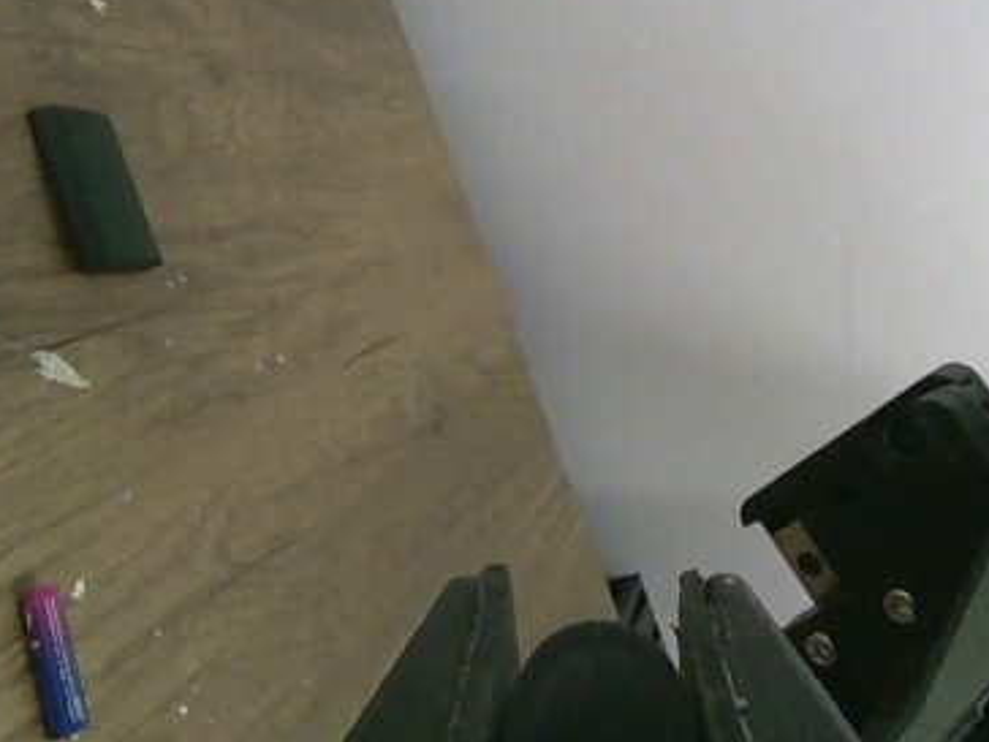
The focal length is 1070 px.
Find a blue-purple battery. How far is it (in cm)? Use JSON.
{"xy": [39, 599], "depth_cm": 30.9}
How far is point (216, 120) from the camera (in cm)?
49.0
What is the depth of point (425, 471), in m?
0.56
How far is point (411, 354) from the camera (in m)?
0.60
